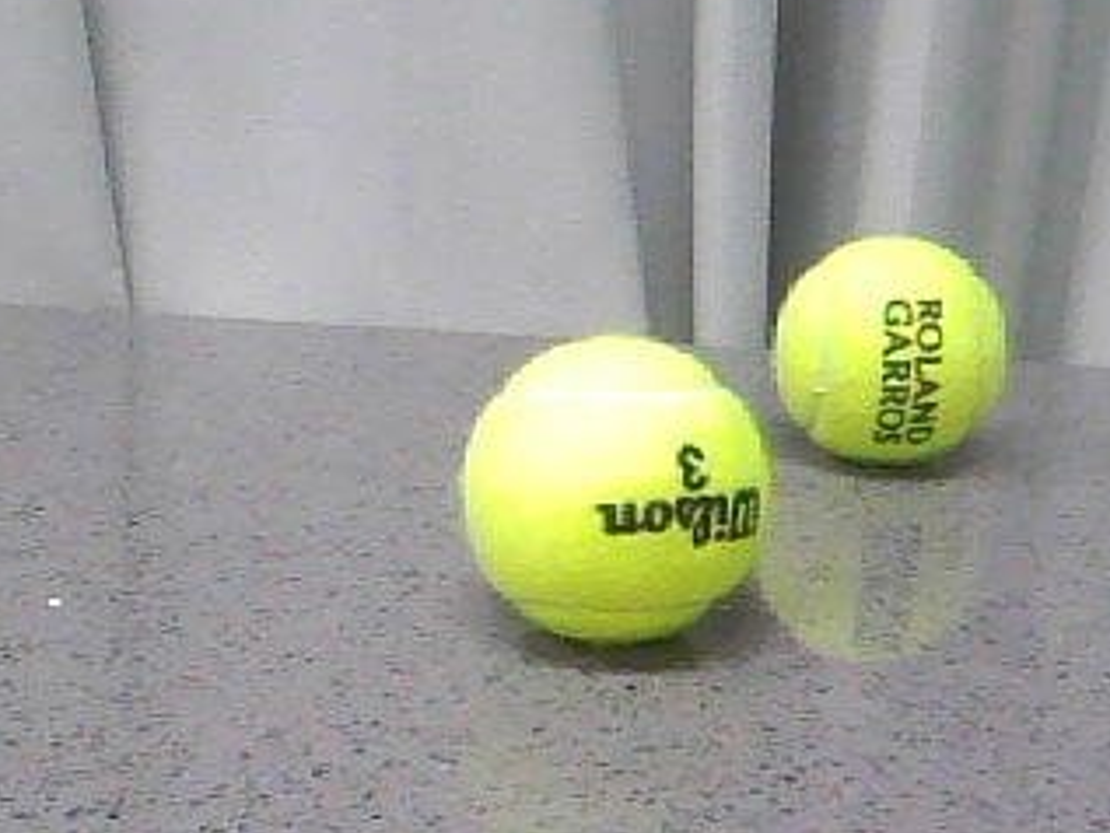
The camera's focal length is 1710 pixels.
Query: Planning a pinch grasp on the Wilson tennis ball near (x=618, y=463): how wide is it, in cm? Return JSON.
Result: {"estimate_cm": 6.5}
